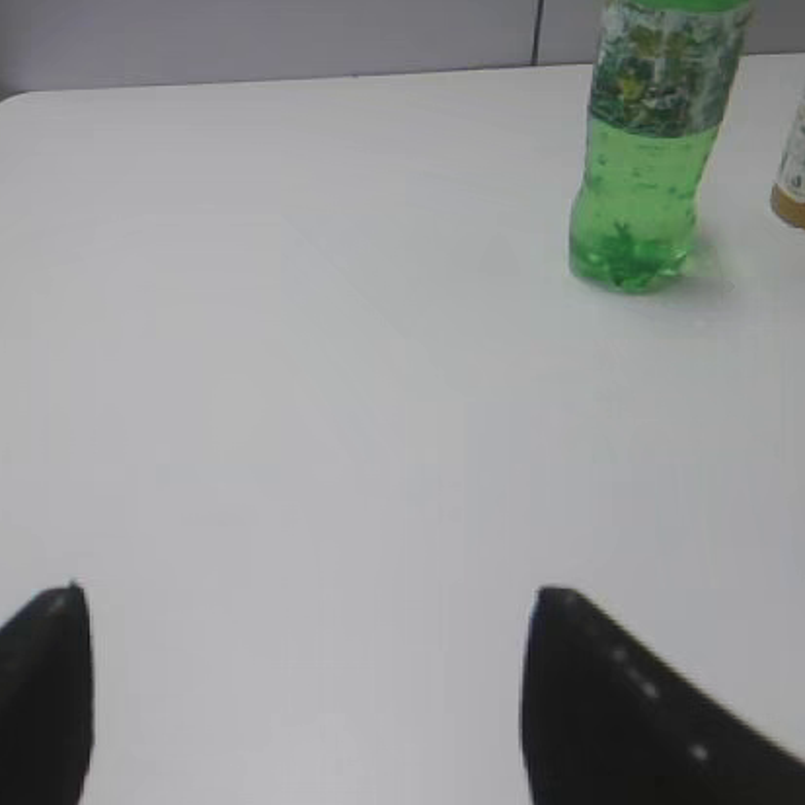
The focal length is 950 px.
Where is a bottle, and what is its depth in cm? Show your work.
Position in the image: (677, 18)
Edge pixels: (589, 111), (716, 132)
Size in the image = √((716 − 589)² + (132 − 111)²) = 129 px
Actual size ≈ 5.2 cm
Depth = focal length × actual size ÷ size in the image = 950 × 5.2 ÷ 129 = 38.3 cm
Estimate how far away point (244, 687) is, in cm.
33.3
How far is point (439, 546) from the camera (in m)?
0.37
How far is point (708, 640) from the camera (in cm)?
33.9
